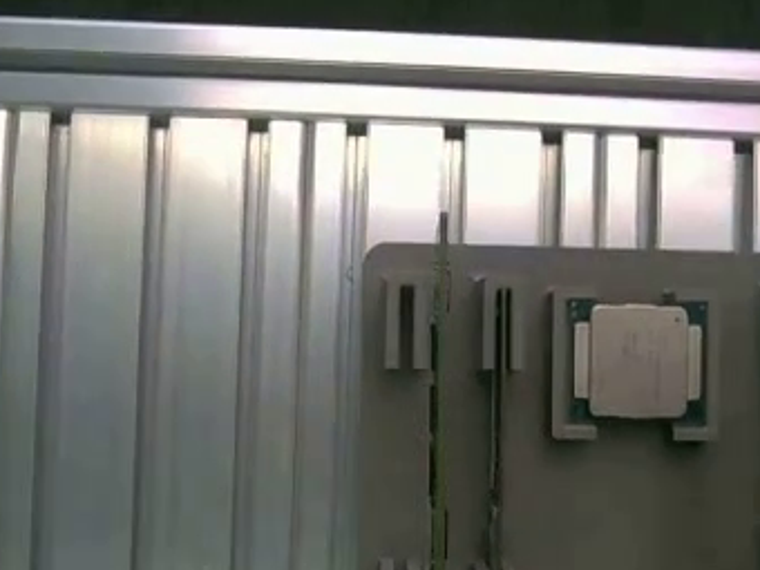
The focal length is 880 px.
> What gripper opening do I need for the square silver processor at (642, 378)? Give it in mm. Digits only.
39
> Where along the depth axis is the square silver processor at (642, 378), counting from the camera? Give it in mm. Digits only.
334
